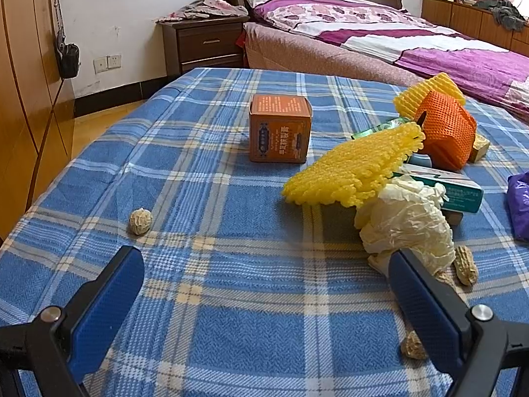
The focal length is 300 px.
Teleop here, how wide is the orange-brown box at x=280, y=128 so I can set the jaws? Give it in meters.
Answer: Somewhere near 0.05 m.
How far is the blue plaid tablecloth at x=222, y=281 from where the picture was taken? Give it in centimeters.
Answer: I'd say 16 cm.
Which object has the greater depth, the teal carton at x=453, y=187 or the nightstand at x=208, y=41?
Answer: The farther one is the nightstand.
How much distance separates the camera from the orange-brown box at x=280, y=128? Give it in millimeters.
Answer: Roughly 239 mm.
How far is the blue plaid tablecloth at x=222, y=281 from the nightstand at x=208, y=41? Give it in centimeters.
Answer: About 164 cm.
